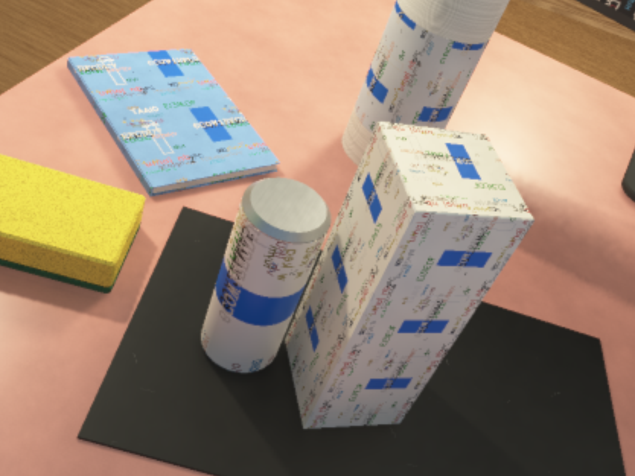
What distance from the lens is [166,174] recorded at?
1.972 ft

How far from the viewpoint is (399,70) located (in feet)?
2.051

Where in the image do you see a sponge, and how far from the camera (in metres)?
(41, 222), 0.502 metres

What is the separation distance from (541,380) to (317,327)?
209 millimetres

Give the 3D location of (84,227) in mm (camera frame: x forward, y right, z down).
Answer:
(509, -157, -8)

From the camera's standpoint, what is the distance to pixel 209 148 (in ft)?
2.096

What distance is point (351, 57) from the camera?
842mm

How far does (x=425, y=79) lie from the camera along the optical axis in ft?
2.034

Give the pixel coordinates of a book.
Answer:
(171,119)

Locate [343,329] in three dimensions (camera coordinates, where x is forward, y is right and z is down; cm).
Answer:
(42.6, 1.5, 5.2)

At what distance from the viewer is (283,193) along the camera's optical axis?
429 millimetres

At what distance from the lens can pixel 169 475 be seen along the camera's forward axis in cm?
43.9

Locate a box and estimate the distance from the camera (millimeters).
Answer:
(401, 272), 382 millimeters

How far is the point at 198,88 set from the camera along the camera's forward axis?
2.280 feet
